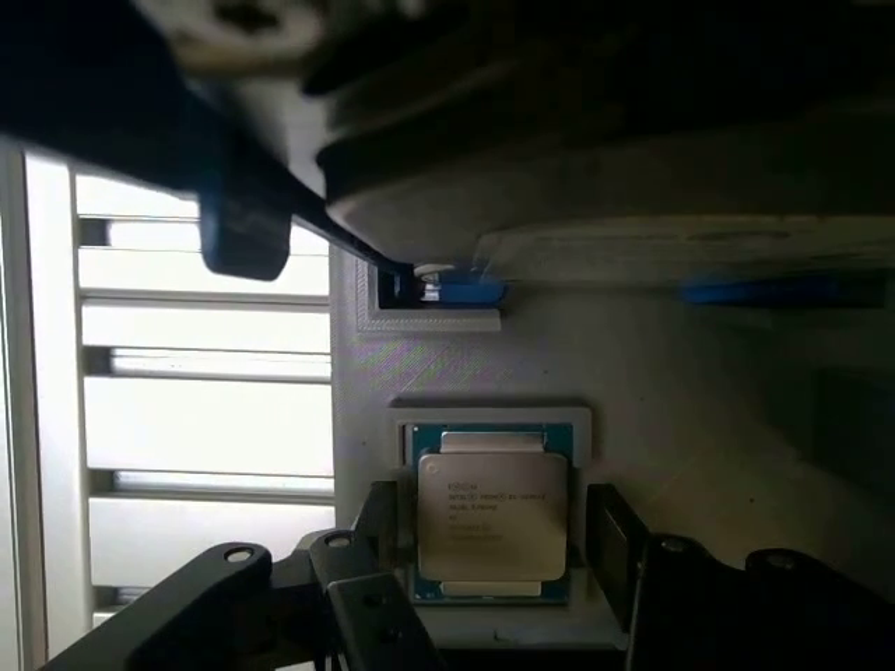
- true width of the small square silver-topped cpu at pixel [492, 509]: 1.6 inches.
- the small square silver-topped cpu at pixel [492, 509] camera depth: 6.0 inches.
